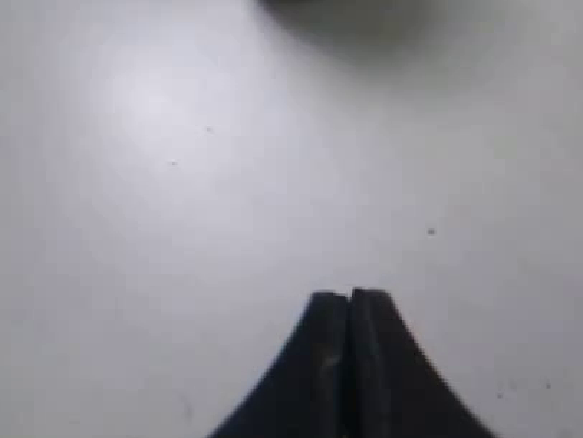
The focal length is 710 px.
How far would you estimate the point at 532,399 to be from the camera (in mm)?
200

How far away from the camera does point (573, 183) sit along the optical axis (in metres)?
0.22

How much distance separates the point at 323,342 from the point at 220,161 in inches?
7.15

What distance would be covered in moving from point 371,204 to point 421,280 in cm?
3.3

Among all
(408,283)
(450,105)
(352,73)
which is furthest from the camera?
(352,73)

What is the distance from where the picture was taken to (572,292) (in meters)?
0.21

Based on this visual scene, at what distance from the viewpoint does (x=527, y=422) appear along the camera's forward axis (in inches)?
7.78

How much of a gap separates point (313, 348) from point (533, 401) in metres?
0.13

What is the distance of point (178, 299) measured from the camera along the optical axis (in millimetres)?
252

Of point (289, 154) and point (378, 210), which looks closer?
point (378, 210)

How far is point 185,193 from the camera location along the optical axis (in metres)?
0.27

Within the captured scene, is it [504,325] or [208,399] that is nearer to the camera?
[504,325]

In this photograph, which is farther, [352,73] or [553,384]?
[352,73]

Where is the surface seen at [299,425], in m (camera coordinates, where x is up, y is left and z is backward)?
(-0.022, -0.001, -0.079)

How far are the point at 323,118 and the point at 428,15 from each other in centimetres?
6.1

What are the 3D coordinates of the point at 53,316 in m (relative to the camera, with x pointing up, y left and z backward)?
(-0.034, 0.083, -0.265)

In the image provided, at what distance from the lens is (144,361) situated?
24.6 cm

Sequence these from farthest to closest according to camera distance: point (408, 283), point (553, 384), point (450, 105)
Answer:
point (450, 105) > point (408, 283) > point (553, 384)

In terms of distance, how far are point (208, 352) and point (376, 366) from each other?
0.505 ft

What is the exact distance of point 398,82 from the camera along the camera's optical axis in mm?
262

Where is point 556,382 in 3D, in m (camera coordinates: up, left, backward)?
(-0.046, -0.075, -0.200)

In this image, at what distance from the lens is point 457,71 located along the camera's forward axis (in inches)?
10.08
